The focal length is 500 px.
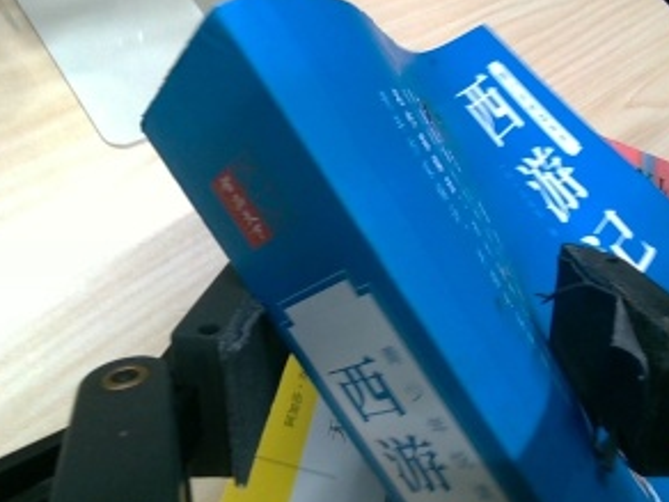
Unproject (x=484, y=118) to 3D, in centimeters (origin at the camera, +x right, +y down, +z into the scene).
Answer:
(5.3, -4.6, 17.0)

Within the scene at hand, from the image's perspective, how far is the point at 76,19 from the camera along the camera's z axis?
27.7 centimetres

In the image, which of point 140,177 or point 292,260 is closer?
point 292,260

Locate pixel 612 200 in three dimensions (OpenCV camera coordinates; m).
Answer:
(0.100, -0.018, 0.170)

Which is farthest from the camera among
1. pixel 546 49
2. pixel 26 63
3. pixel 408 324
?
pixel 546 49

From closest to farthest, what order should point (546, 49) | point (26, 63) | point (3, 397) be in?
point (3, 397), point (26, 63), point (546, 49)

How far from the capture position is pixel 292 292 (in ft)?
0.243

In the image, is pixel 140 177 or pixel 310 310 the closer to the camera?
pixel 310 310

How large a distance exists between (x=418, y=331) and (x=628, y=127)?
35.6 centimetres

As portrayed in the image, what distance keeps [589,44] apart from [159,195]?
1.094 feet

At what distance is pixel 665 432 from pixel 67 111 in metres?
0.276

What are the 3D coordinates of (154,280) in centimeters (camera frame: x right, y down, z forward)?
(-8.0, 1.4, 23.1)

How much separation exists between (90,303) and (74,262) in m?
0.021

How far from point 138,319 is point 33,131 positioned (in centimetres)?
10.7

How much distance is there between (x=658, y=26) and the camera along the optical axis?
0.399m

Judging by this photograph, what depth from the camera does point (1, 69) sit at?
0.847ft

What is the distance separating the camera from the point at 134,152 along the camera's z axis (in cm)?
25.4

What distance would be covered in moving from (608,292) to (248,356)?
0.193ft

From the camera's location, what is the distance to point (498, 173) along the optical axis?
0.162 m

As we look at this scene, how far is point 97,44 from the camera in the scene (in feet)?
0.898

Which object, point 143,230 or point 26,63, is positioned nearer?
point 143,230

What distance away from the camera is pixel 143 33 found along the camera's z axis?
0.283 meters

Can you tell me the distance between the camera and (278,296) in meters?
0.076
